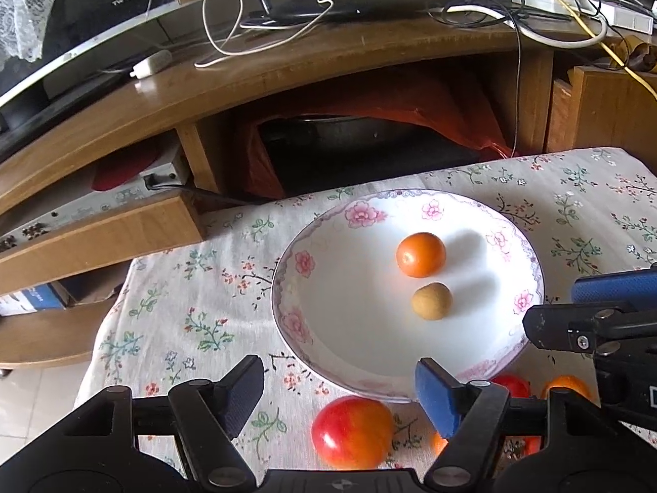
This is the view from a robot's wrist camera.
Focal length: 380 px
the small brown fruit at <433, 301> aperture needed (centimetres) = 3
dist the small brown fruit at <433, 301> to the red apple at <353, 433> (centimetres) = 10
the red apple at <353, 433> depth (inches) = 7
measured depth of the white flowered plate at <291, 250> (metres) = 0.28
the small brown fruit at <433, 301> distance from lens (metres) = 0.24
